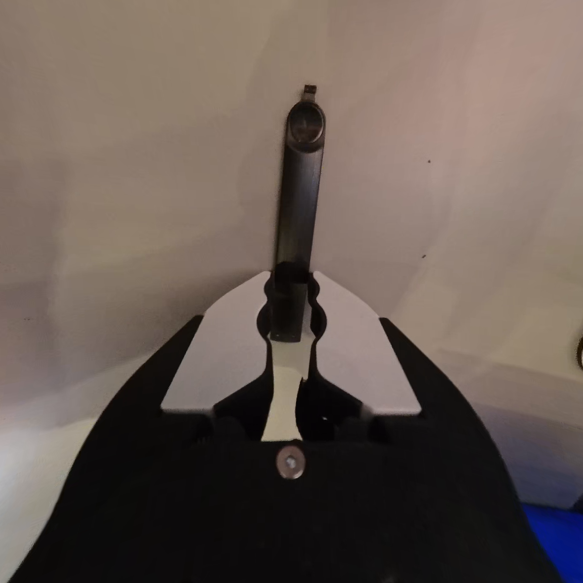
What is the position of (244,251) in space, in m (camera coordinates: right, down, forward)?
(-0.027, -0.023, 0.141)

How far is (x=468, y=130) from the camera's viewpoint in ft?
0.409

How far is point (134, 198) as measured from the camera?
0.130m

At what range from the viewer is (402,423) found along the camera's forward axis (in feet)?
0.199

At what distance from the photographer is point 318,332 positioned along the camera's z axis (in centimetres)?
10.5

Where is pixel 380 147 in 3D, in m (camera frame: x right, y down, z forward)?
(0.046, -0.074, 0.126)

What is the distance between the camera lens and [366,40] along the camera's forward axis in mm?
112

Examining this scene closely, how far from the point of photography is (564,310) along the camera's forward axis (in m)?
0.160

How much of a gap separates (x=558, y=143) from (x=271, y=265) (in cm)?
16.4

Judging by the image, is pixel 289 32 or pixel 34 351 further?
pixel 34 351

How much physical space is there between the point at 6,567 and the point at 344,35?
0.488 meters

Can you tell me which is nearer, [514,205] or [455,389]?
[455,389]

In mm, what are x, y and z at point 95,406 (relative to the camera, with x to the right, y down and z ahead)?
(-138, 81, 173)

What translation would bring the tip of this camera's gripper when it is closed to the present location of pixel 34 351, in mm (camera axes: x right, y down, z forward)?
(-165, 47, 13)

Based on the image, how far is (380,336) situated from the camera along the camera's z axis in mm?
86

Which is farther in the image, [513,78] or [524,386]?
[524,386]

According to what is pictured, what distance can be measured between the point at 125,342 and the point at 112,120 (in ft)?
0.407

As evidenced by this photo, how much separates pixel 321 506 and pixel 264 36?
0.168 m

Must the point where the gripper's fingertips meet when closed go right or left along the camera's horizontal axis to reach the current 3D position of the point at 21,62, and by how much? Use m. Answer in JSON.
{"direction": "left", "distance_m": 0.122}

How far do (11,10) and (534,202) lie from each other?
26.7 cm

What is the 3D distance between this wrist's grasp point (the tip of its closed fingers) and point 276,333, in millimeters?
37

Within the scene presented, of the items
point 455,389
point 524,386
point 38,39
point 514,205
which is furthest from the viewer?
point 524,386

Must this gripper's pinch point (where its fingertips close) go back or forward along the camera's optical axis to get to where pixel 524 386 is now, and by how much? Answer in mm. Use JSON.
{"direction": "forward", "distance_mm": 36}

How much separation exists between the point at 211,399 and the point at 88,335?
14.0 cm

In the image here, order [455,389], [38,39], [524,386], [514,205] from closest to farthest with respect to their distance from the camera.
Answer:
[455,389] < [38,39] < [514,205] < [524,386]

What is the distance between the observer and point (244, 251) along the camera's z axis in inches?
5.57

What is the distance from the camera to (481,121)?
0.124 meters
